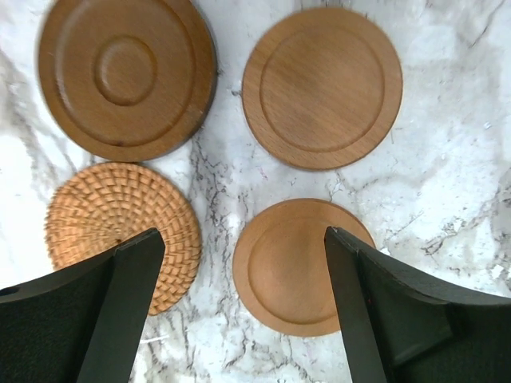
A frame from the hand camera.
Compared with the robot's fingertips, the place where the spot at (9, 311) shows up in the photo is lower.
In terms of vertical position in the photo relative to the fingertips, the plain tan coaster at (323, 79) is further up.
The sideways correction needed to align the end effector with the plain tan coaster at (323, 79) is 4.5 centimeters right.
